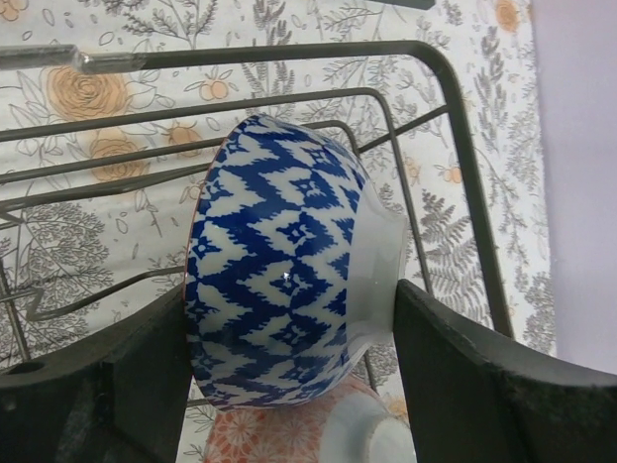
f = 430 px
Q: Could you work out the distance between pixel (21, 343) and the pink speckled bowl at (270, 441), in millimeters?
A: 133 millimeters
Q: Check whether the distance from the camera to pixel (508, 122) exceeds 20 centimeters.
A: yep
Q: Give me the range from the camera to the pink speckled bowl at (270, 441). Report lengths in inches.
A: 6.6 inches
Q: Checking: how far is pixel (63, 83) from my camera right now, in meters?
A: 0.217 meters
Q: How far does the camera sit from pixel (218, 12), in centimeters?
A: 25.8 centimeters
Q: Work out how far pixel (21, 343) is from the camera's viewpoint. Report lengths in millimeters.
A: 202 millimeters
